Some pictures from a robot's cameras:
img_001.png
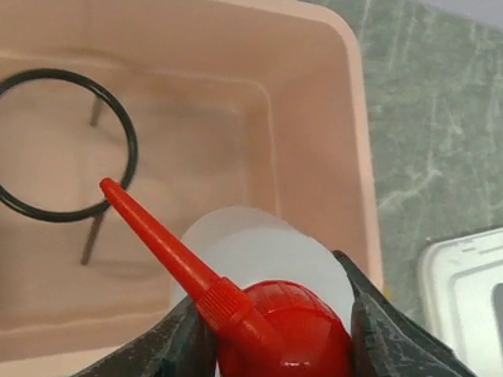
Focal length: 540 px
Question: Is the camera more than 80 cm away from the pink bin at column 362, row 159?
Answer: No

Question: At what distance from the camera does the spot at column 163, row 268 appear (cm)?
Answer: 44 cm

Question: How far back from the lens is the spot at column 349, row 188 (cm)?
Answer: 37 cm

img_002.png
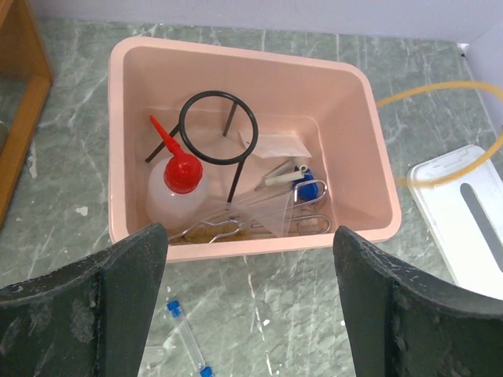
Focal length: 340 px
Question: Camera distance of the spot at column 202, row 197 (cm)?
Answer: 35 cm

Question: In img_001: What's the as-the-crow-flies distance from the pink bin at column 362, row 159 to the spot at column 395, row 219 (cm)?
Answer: 21 cm

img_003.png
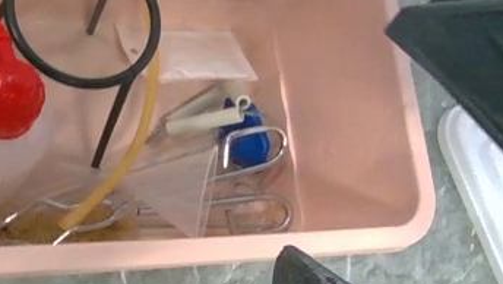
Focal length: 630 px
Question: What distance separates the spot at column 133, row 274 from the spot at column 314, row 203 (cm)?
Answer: 13 cm

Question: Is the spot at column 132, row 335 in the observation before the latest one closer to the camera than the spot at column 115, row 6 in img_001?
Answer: Yes

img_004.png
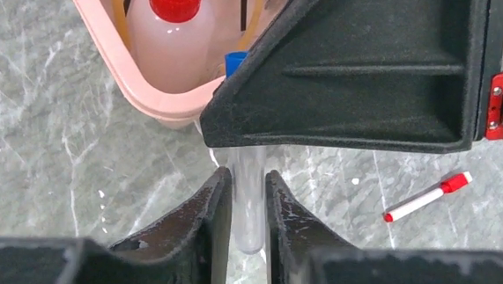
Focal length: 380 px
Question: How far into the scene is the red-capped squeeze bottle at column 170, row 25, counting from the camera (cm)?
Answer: 26 cm

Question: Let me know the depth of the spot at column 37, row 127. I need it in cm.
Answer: 33 cm

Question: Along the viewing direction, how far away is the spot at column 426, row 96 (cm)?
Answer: 11 cm

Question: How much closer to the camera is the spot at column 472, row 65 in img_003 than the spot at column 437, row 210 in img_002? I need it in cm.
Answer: 32 cm

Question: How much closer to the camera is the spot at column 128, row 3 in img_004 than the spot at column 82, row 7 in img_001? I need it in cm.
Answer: 6 cm

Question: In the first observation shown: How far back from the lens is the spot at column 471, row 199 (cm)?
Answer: 61 cm

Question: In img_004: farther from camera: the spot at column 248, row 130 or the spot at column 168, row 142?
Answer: The spot at column 168, row 142

